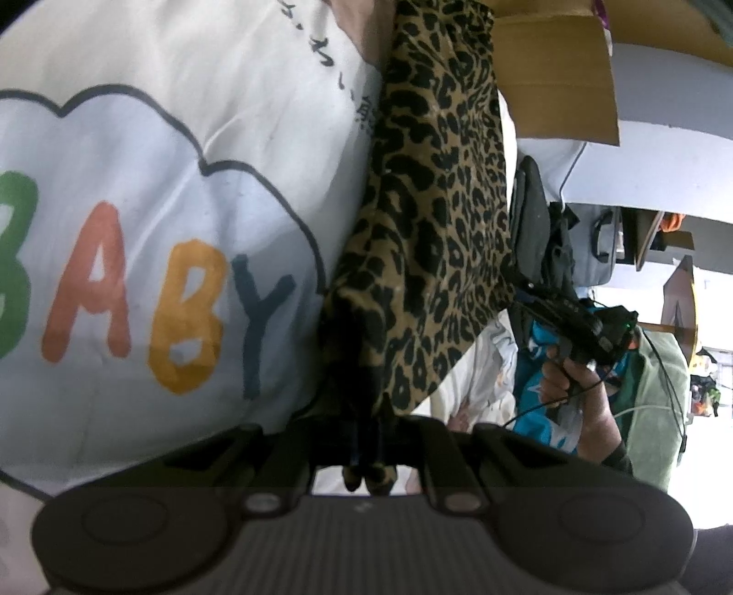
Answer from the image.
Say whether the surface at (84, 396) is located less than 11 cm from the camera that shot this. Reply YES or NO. YES.
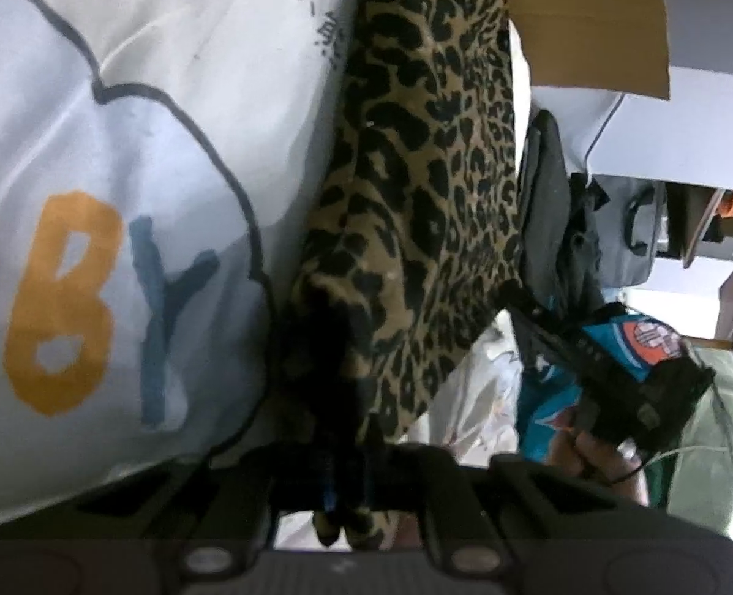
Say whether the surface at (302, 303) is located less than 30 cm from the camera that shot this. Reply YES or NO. YES.
